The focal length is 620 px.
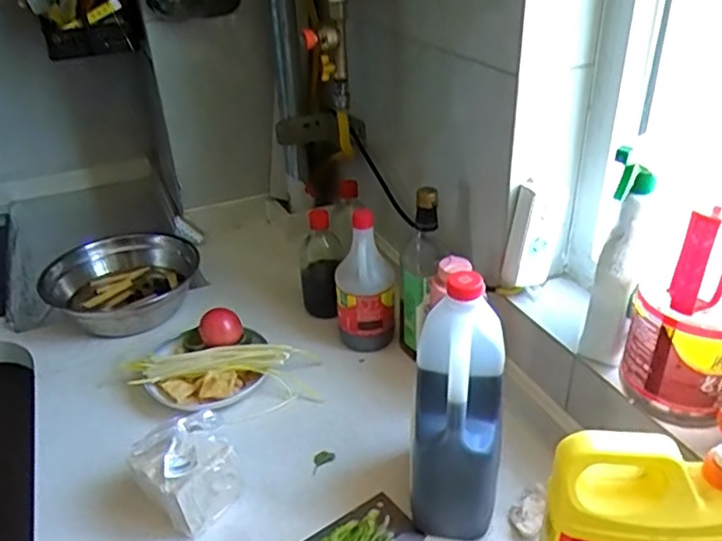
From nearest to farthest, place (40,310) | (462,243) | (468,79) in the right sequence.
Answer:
(462,243)
(468,79)
(40,310)

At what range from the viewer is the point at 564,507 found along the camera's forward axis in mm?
494

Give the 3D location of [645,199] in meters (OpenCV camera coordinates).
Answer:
(0.287, -0.071, 0.629)

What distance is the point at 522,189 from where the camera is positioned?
29.83 inches

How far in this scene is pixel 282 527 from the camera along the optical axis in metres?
0.687

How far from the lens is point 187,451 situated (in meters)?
0.678

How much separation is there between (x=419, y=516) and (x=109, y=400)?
510 millimetres

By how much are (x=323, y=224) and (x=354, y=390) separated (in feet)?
0.930

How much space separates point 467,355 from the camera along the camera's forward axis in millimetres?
596

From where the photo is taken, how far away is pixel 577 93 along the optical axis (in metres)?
0.738

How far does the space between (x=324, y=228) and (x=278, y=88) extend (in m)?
0.365

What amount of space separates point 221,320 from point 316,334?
0.729 feet

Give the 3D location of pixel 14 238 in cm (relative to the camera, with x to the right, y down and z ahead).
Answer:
(-108.3, -9.9, 195.2)

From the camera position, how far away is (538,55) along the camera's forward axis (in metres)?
0.692

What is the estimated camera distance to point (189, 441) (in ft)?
2.254

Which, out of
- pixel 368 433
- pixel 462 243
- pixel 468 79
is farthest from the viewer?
pixel 468 79

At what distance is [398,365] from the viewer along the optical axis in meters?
0.934

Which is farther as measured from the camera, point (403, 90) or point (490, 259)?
point (403, 90)

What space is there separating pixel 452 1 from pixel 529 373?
0.555 m

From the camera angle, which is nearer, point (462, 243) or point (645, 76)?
point (645, 76)

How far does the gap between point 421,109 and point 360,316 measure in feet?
1.212

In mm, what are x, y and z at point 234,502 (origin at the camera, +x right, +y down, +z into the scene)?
(-146, 266, 718)

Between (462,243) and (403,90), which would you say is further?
(403,90)
